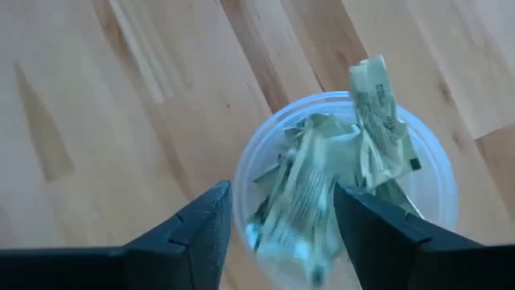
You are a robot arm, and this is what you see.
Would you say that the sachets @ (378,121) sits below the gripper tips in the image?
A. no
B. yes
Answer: A
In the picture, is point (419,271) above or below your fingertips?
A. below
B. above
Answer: A
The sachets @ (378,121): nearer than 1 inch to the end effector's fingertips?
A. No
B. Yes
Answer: A
